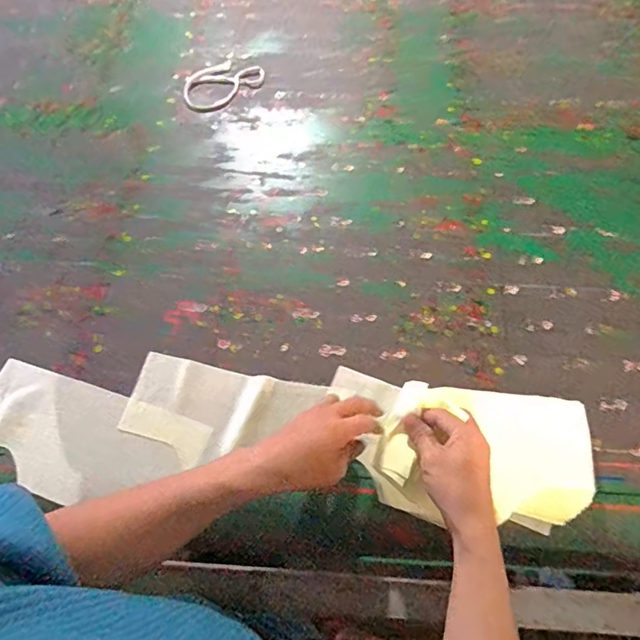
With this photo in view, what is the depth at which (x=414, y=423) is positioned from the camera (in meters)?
0.504

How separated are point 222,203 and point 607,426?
59.6 cm

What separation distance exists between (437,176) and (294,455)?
1.627 feet

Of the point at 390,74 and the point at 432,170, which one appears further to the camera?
the point at 390,74

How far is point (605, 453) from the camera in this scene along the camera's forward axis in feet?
1.867

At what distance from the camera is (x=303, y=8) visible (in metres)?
0.906

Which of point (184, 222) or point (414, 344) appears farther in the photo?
point (184, 222)

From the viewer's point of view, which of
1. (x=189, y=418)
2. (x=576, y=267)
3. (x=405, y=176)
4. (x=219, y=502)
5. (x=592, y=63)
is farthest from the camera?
(x=592, y=63)

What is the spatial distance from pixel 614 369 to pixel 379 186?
0.408m

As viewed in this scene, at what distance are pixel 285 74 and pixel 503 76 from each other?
0.372 m

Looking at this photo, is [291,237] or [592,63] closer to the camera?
[291,237]

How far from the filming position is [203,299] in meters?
0.663

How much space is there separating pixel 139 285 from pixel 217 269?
110 millimetres

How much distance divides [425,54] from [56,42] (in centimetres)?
66.2

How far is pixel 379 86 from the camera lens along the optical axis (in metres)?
0.833

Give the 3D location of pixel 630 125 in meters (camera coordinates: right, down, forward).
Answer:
(0.494, -0.309, 0.766)

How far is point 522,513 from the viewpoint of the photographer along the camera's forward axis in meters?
0.521

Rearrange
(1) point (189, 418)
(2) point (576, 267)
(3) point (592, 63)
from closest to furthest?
(1) point (189, 418) → (2) point (576, 267) → (3) point (592, 63)

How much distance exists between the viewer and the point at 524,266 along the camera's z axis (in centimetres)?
67.5

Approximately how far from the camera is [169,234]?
27.57 inches

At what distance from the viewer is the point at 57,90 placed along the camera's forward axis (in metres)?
0.823

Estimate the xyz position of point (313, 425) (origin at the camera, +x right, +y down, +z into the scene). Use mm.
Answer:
(-7, 106, 485)

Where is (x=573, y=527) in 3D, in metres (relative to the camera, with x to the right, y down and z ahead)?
(0.278, 0.228, 0.529)
